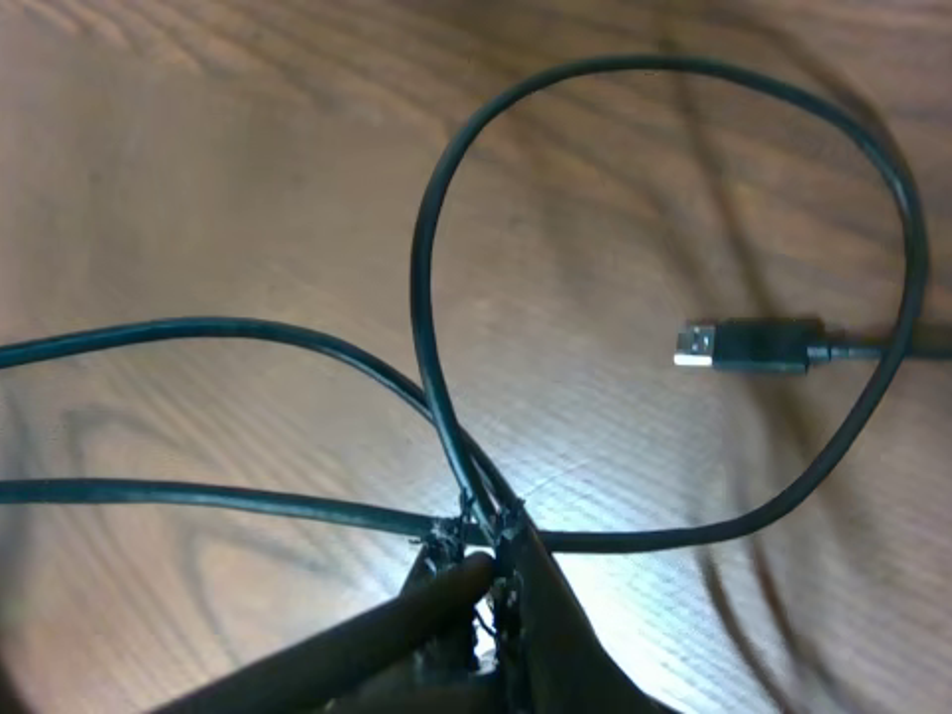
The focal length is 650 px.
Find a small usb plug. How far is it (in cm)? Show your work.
Position in the image: (738, 346)
Opposite edges: (750, 320), (750, 369)
Span in the image = 369 - 320 = 49 px
Real span ≈ 1.6 cm
Distance from the camera = focal length · real span / span in the image = 650 · 1.6 / 49 = 21.2 cm
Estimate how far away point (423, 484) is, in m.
0.256
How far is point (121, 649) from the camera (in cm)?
33.1
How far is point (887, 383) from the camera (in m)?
0.186
